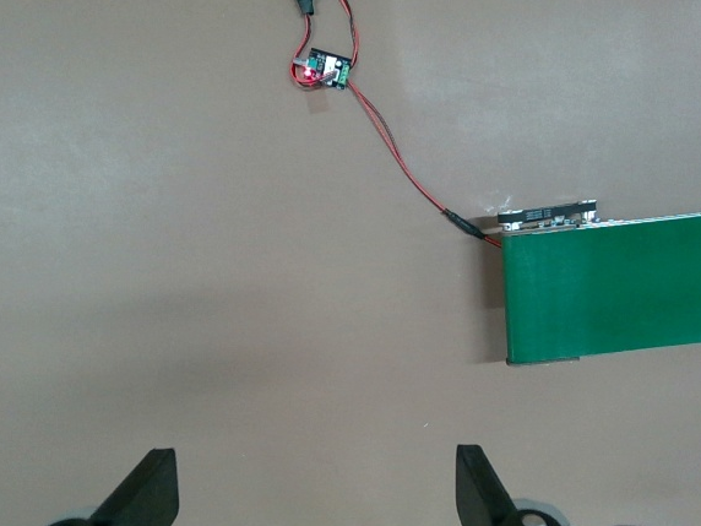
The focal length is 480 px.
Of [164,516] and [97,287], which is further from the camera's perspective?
[97,287]

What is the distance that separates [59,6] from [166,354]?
426 mm

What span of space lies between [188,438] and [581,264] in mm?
540

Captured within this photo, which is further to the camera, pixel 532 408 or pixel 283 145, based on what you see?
pixel 532 408

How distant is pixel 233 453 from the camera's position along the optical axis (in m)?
0.633

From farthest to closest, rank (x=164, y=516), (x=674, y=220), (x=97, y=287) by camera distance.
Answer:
(x=97, y=287)
(x=674, y=220)
(x=164, y=516)

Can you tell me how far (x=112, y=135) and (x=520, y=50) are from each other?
49.2 centimetres

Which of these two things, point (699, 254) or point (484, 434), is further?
point (484, 434)

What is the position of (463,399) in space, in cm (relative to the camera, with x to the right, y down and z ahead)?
(15.0, 18.1, 62.5)

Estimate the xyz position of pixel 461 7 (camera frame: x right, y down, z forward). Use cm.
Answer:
(12.7, -29.2, 55.0)

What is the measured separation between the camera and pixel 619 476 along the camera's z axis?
2.115 feet

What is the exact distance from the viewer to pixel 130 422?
62.5 cm

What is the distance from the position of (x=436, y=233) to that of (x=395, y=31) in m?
0.240

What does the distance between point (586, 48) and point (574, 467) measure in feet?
1.772

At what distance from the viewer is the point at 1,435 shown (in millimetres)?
626

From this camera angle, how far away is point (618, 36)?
0.557 meters

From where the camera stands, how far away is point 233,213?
0.584 meters

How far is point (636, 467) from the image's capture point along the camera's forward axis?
643 mm

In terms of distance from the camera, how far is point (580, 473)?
0.644 m

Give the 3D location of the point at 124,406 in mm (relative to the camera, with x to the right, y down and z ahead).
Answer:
(-301, 191, 621)

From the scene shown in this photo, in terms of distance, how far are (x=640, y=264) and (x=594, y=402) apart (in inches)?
8.33

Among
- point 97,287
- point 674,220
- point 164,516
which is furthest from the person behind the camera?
point 97,287

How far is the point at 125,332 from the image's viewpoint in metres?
0.606
